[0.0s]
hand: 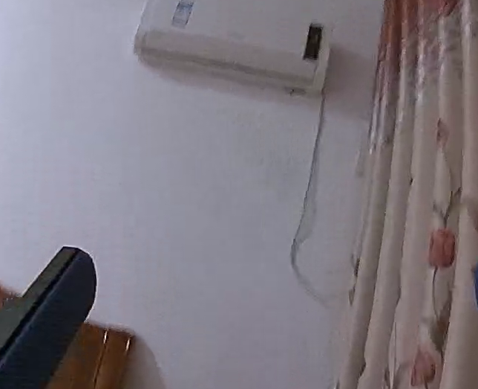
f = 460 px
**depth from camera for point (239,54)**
roughly 1.85 m

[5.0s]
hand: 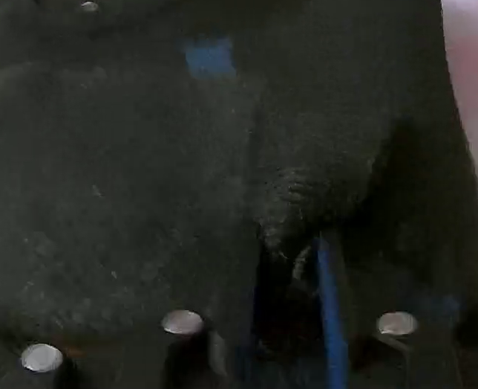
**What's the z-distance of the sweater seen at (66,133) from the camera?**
roughly 0.16 m

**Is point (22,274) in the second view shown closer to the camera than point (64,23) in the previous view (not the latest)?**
yes

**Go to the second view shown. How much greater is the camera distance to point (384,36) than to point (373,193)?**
roughly 0.04 m

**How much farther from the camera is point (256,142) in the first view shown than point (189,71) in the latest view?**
1.72 m

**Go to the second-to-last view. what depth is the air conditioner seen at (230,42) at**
roughly 1.86 m

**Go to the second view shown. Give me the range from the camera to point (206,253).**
roughly 0.13 m

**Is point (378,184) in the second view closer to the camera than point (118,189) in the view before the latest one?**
yes

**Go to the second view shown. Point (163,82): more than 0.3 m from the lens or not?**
no

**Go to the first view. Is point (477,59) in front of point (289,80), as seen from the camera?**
yes

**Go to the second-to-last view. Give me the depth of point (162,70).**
roughly 1.97 m

